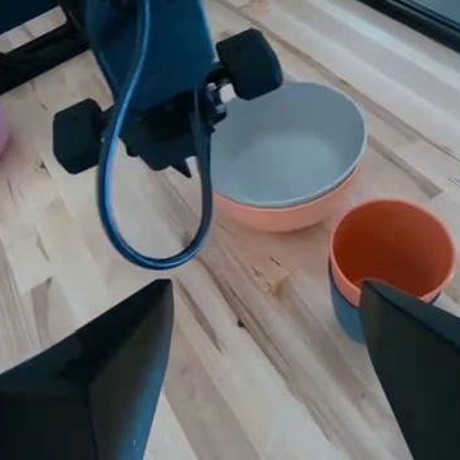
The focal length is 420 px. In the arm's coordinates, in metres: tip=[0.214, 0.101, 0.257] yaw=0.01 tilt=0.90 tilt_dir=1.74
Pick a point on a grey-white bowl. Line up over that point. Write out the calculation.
Grey-white bowl: pixel (283, 147)
Where the gripper would land: (307, 419)
Error right in the image ≈ -0.003 m
Error up in the image ≈ 0.286 m
Image right, in the arm's axes = (cos(yaw), sin(yaw)) = (cos(0.01), sin(0.01)) = (1.000, 0.010)
Image up, in the arm's axes = (-sin(yaw), cos(yaw)) = (-0.010, 1.000)
Move = error right × image right + error up × image up = -0.003 × (1.000, 0.010) + 0.286 × (-0.010, 1.000) = (-0.006, 0.286) m
Goal = tip + move = (0.214, 0.101) + (-0.006, 0.286) = (0.208, 0.387) m
Length of the move = √((-0.006)² + 0.286²) = 0.286 m
Already lined up (within 0.02 m)? 0.286 ≥ 0.02, so no
